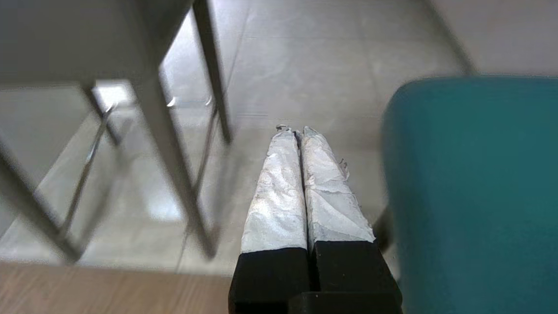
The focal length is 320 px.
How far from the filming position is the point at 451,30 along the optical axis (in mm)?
1430

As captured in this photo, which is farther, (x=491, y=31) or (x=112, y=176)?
(x=491, y=31)

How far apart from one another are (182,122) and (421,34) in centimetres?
126.2

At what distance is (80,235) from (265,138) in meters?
0.632

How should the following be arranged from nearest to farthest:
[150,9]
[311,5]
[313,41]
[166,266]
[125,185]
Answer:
1. [150,9]
2. [166,266]
3. [125,185]
4. [313,41]
5. [311,5]

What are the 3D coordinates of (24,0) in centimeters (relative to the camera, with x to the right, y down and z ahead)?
(-27.1, -16.7, 32.4)

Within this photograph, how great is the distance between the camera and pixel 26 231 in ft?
2.801

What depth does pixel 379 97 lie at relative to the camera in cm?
127.7

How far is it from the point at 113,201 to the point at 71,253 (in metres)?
0.194

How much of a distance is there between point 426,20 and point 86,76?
1784 mm

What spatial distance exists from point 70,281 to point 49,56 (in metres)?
0.632

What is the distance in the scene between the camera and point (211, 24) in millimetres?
764

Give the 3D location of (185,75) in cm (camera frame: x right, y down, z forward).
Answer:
(-41.2, -35.7, 137.2)

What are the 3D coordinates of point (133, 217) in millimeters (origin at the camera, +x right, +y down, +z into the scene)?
(-416, 173, 890)

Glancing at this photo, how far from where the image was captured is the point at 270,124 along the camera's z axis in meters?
1.169

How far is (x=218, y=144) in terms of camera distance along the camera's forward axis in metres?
1.098

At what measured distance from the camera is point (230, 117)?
3.907 feet

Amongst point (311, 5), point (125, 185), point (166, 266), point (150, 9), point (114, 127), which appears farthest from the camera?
point (311, 5)

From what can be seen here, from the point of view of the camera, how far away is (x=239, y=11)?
180.5 cm

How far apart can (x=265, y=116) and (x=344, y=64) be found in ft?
1.636

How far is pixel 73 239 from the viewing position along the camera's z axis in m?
0.838

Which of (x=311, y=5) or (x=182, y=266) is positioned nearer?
(x=182, y=266)

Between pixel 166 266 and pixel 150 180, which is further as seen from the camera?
pixel 150 180
